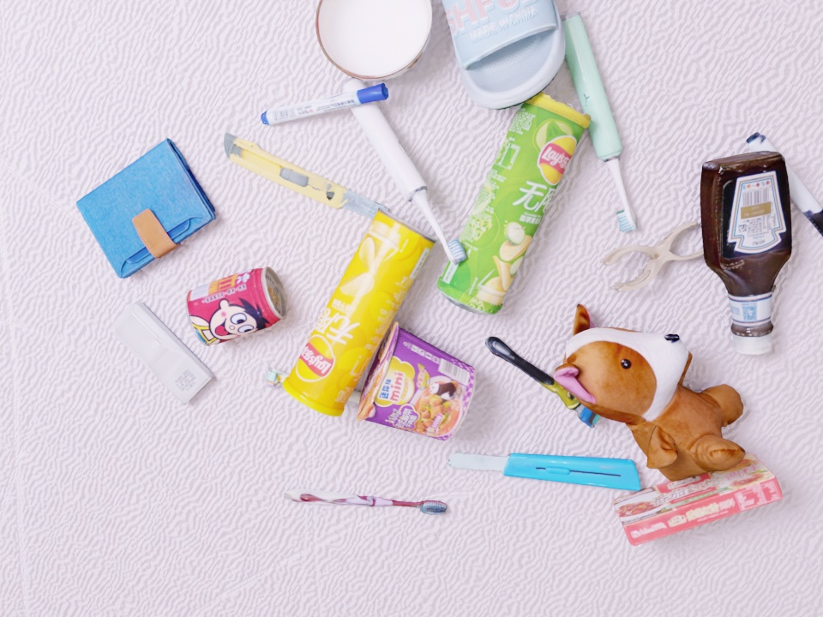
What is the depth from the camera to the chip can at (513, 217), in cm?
78.6
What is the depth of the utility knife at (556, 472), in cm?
85.4
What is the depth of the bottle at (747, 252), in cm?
76.5
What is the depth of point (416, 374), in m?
0.769
